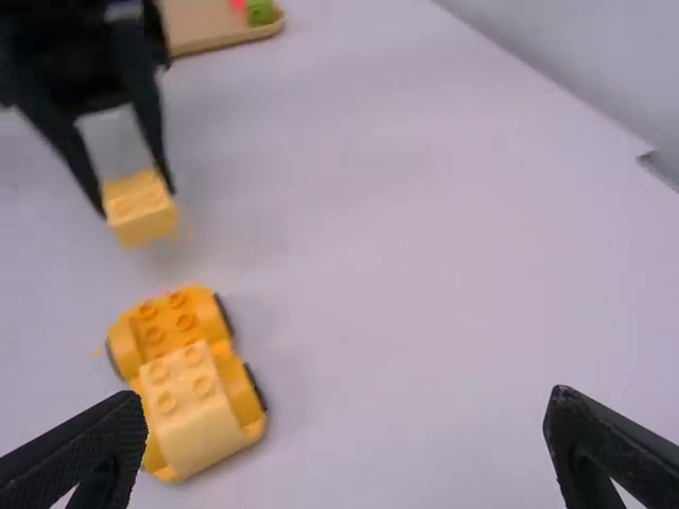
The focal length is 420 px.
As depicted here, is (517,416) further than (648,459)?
Yes

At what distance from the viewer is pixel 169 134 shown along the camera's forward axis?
355mm

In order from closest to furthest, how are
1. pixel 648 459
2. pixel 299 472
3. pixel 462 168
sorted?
pixel 648 459
pixel 299 472
pixel 462 168

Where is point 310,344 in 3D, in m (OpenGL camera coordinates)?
(-0.018, -0.049, -0.241)

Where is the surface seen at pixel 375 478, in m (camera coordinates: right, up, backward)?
(0.016, -0.105, -0.199)

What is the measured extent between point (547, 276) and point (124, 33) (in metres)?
0.282

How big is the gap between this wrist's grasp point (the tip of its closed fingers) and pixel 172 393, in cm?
11.9

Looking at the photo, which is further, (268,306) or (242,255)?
(242,255)

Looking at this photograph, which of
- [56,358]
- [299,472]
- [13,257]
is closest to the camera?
[299,472]

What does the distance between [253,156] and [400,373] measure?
21.2 cm

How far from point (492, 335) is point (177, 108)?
1.077 ft

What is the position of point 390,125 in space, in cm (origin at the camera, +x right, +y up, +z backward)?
(4.5, 12.0, -37.1)

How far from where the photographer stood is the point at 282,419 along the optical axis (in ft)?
0.704

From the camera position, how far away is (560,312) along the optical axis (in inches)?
10.17

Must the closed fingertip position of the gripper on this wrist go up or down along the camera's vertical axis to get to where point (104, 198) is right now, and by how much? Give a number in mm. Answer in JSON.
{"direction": "up", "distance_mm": 66}

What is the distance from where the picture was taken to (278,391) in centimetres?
22.3

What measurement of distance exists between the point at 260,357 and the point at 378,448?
0.261 feet

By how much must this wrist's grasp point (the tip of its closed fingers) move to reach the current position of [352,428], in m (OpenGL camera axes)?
(0.005, -0.052, -0.118)

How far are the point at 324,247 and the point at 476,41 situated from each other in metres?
0.351

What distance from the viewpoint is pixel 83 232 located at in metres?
0.286

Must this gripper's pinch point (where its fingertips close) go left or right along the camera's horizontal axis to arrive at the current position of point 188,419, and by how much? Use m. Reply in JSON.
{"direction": "left", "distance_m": 0.067}

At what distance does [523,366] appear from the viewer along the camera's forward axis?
236 millimetres

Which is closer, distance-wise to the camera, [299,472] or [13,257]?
[299,472]

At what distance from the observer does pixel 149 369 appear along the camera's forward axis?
7.38 inches

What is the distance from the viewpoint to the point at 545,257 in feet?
0.934

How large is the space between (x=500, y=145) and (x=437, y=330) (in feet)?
0.645

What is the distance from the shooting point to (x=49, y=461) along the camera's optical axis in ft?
0.216
